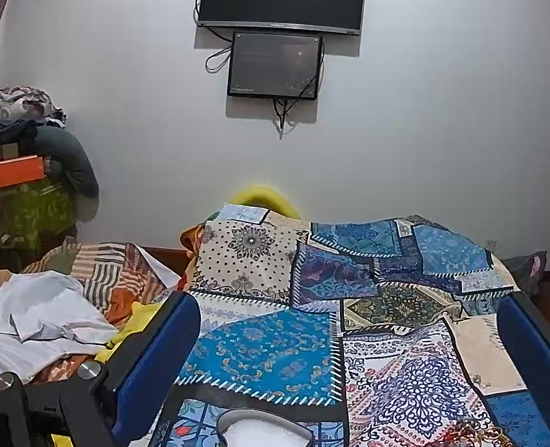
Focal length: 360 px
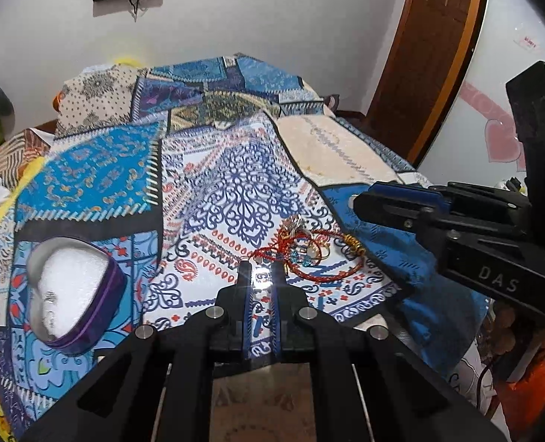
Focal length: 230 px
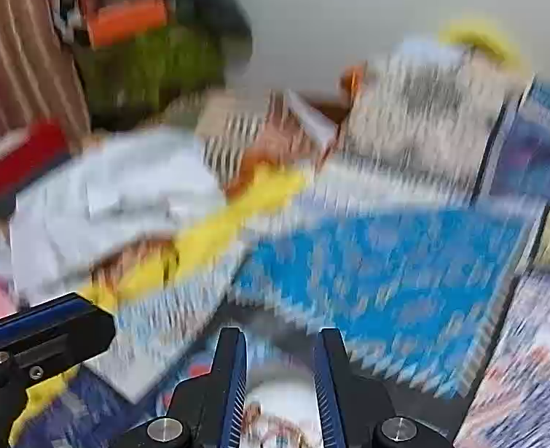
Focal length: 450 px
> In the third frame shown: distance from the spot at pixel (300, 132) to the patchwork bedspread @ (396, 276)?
roughly 2.4 feet
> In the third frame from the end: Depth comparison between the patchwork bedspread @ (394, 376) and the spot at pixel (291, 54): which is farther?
I'd go with the spot at pixel (291, 54).
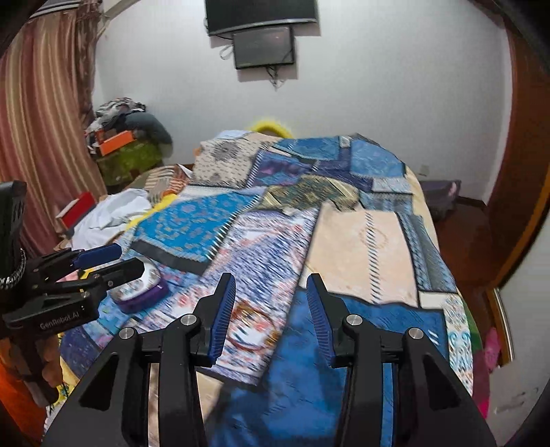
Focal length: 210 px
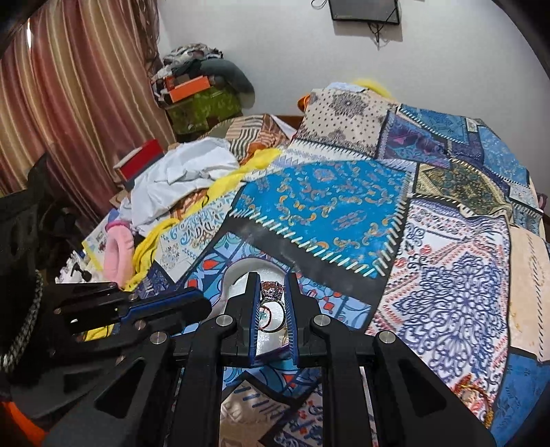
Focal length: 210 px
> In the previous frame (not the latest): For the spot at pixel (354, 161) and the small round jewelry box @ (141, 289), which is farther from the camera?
The spot at pixel (354, 161) is farther.
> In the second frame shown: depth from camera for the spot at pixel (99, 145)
Around 0.9 feet.
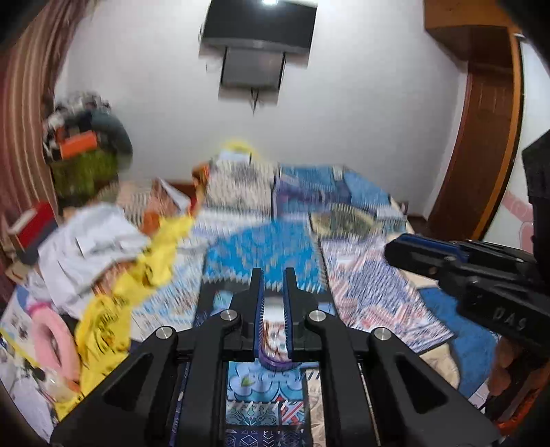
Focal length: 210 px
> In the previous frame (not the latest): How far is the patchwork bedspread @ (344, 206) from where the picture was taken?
About 0.9 feet from the camera.
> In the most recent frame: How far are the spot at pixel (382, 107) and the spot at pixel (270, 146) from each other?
Straight line: 3.3 feet.
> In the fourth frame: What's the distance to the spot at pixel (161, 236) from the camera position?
Roughly 1.3 feet.
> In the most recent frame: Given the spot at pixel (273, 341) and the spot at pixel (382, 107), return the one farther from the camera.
The spot at pixel (382, 107) is the more distant one.
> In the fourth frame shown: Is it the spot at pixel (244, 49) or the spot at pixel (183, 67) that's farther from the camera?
The farther one is the spot at pixel (183, 67).
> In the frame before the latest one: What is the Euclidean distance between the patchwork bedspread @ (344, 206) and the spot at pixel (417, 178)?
Somewhere around 0.6 feet.
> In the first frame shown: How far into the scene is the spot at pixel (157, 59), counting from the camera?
Roughly 4.9 feet from the viewpoint.
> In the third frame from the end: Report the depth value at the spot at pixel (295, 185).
Close to 1.8 feet.
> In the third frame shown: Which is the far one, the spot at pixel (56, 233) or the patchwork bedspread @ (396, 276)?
The spot at pixel (56, 233), it's more distant.
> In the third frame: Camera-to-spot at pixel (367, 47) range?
Approximately 5.0 feet.
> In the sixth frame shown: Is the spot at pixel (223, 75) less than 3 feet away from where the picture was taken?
No.
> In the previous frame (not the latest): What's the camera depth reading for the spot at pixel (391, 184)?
Somewhere near 1.0 feet.
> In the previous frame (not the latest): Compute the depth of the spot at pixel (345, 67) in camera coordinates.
Somewhere near 3.2 feet.
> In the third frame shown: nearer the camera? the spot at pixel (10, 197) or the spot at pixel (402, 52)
The closer one is the spot at pixel (402, 52).
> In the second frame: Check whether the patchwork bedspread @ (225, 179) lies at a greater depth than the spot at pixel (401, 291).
Yes.
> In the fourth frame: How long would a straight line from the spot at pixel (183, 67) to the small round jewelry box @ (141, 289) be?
They're about 5.5 feet apart.
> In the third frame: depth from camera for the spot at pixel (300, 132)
3.4 feet, roughly.
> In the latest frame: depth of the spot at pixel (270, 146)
About 4.9 feet.
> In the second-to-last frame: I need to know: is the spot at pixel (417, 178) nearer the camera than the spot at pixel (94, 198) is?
Yes.
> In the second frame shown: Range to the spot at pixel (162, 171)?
The depth is 0.8 feet.
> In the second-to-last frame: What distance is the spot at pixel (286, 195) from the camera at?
Its depth is about 0.9 feet.
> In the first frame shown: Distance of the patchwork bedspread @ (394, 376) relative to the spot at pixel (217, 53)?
The distance is about 4.9 feet.
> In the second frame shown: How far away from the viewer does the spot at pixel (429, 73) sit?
Looks like 3.9 feet.
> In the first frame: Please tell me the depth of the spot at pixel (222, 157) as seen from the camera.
The camera is 5.4 feet from the spot at pixel (222, 157).
